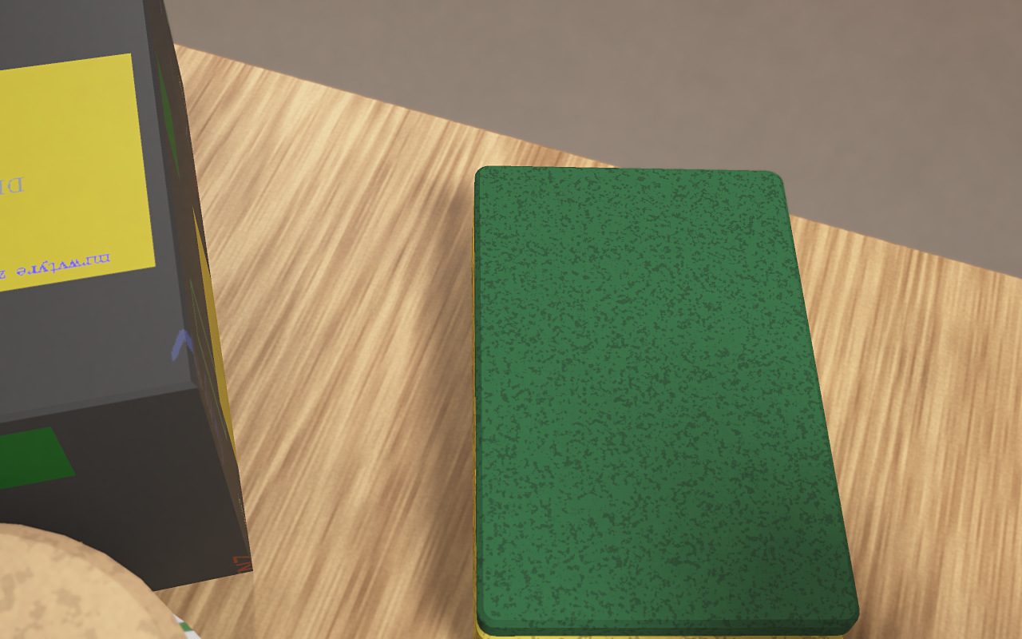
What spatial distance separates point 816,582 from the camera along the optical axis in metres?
0.214

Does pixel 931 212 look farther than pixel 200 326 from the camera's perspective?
Yes

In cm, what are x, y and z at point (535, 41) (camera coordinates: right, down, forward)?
(2.4, -26.9, 122.8)

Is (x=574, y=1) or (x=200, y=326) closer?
(x=200, y=326)

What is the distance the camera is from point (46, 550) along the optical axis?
0.130m

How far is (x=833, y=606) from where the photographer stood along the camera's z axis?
21.1 cm

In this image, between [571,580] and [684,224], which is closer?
[571,580]

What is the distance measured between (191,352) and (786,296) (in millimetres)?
118

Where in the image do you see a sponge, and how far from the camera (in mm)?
(647, 412), 230 mm

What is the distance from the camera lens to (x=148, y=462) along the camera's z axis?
0.641 feet

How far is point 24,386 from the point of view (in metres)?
0.179

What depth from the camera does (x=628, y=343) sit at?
0.238m

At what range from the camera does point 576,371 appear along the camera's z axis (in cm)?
23.4

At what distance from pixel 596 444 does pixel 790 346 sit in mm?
43

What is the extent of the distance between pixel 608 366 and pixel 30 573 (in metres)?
0.127

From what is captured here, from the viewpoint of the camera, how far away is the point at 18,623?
0.412 ft

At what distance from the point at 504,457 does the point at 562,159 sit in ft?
0.321

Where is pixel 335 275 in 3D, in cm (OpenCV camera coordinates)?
(-3.8, -0.9, 27.7)
